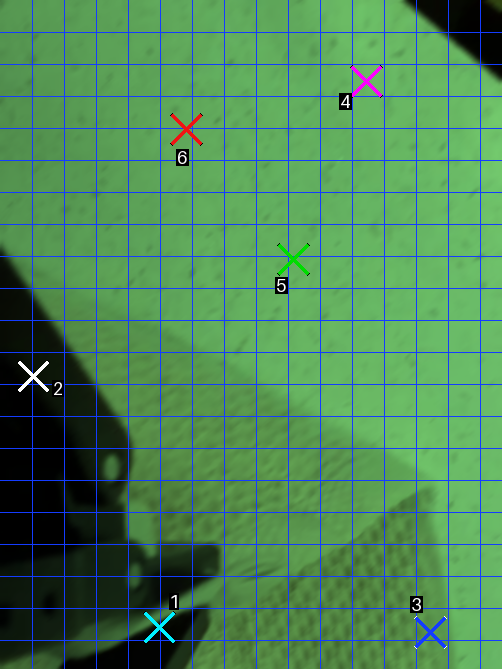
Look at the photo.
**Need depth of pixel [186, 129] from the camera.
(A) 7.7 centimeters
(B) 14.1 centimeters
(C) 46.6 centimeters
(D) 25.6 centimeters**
D

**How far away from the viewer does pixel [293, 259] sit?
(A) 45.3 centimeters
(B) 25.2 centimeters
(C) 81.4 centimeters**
B

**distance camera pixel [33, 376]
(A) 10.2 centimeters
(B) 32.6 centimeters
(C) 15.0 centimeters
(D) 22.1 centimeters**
A

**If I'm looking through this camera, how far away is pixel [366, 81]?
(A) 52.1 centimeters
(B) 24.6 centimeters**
B

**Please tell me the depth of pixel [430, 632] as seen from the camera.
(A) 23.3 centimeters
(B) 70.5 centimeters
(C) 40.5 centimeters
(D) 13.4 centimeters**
A

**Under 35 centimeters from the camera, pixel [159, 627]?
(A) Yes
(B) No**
A

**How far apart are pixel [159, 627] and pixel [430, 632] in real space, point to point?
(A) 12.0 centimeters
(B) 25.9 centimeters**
A

